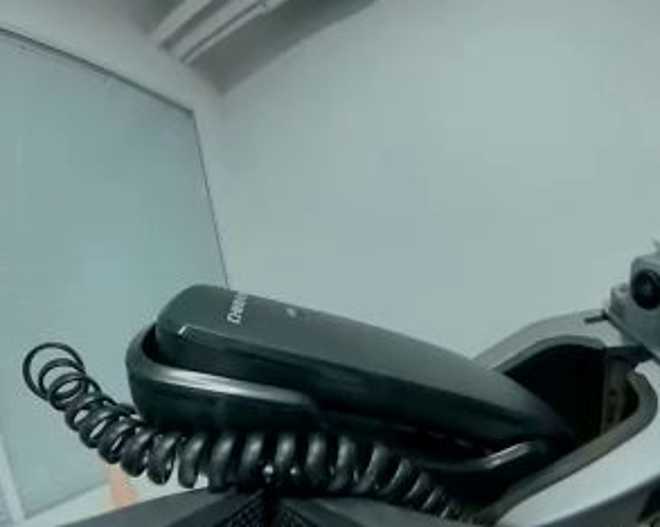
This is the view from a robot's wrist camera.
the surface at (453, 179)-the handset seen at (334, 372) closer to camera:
The handset seen at (334, 372)
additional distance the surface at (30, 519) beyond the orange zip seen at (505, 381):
Orange zip not visible
